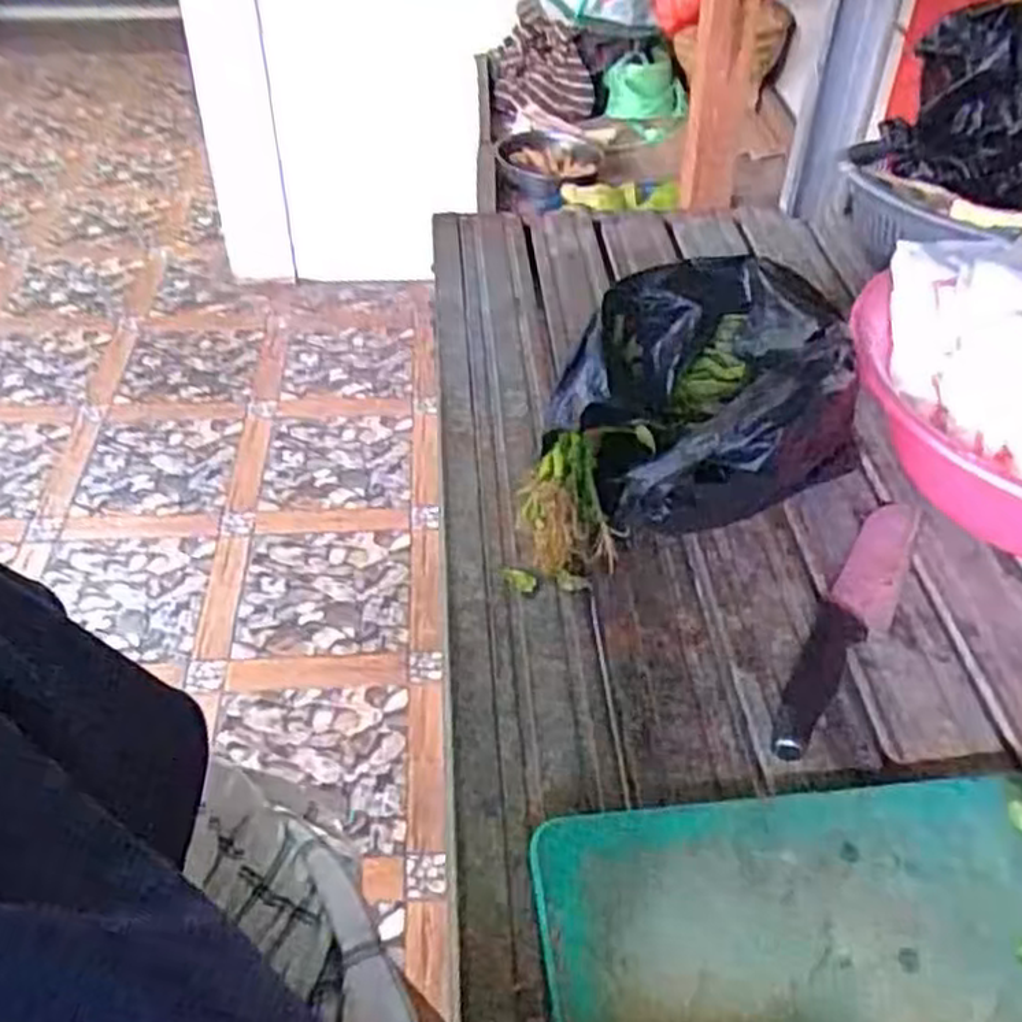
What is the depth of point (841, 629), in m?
0.64
